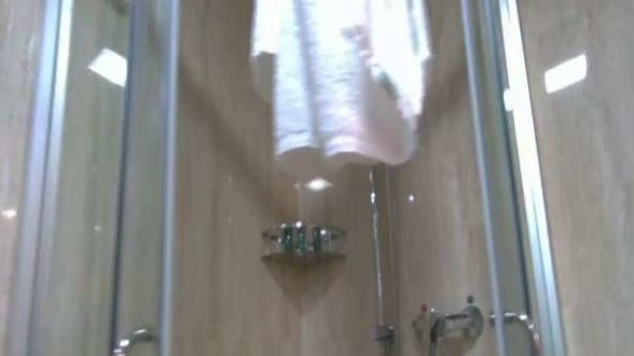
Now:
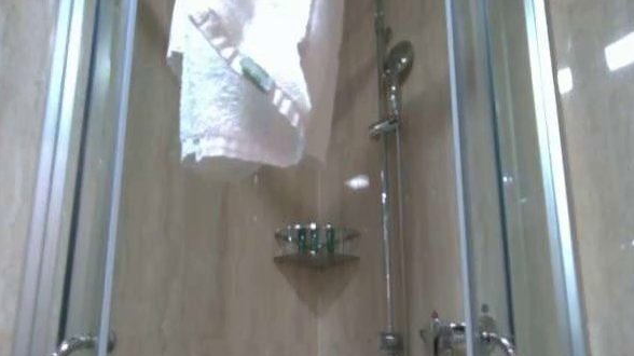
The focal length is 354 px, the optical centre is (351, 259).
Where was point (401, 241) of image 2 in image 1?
[389, 239]
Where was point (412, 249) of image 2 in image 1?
[400, 247]
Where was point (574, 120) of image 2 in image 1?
[546, 135]
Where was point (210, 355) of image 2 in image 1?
[205, 355]
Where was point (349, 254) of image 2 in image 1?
[336, 252]
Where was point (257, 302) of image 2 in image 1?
[247, 301]
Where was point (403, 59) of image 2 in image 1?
hidden
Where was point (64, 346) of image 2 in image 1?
[123, 342]
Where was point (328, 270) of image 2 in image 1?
[313, 268]
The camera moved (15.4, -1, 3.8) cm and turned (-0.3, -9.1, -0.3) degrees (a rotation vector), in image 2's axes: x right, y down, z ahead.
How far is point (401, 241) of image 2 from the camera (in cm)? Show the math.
In image 1: (389, 239)
Lens distortion: small
Without the rotation = (389, 239) rotated by (0.3, 9.1, 0.3) degrees = (447, 237)
Disparity in x = 447 - 401 = 46 px
Pixels from centre = 447 - 351 = 96 px
Depth = (focal length * move right - pixels from centre * move ahead) / disparity = (354 * 15.4 - 96 * 3.8) / 46 = (5451.6 - 364.8) / 46 = 5086.8 / 46 = 110.6 cm
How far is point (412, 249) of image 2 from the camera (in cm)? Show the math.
In image 1: (400, 247)
Lens distortion: small
Without the rotation = (400, 247) rotated by (0.3, 9.1, 0.3) degrees = (459, 245)
Disparity in x = 459 - 412 = 47 px
Pixels from centre = 459 - 351 = 108 px
Depth = (focal length * move right - pixels from centre * move ahead) / disparity = (354 * 15.4 - 108 * 3.8) / 47 = (5451.6 - 410.4) / 47 = 5041.2 / 47 = 107.3 cm
